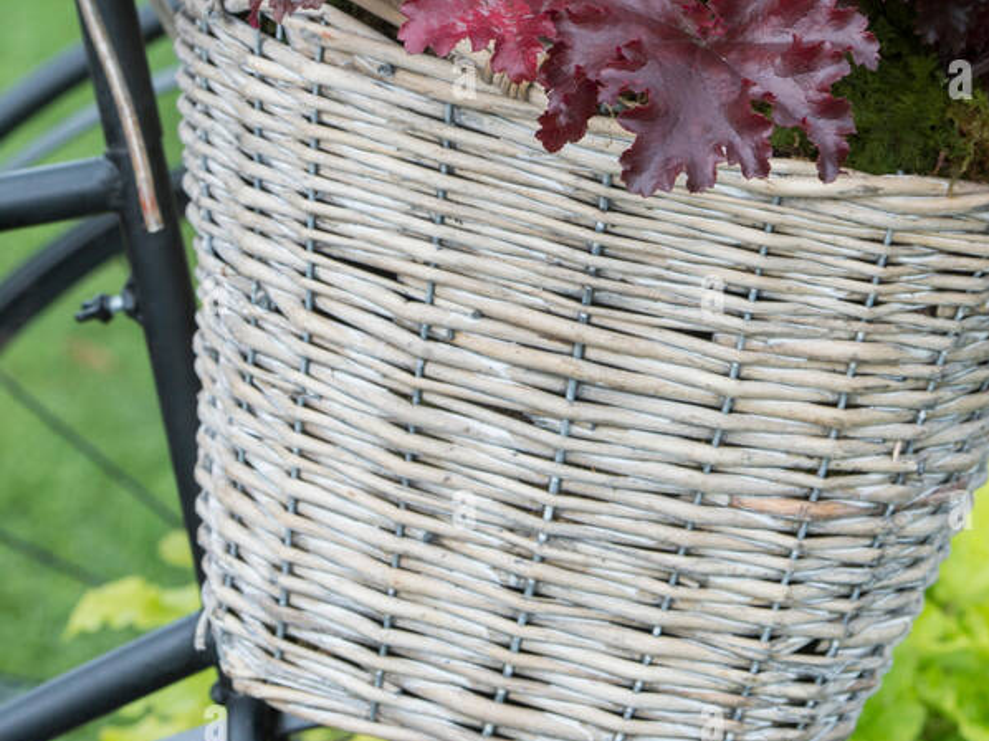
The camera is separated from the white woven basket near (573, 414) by one hundred twenty-nine centimetres.
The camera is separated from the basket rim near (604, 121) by one hundred twenty-five centimetres.
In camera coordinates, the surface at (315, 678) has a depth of one hundred thirty-seven centimetres.
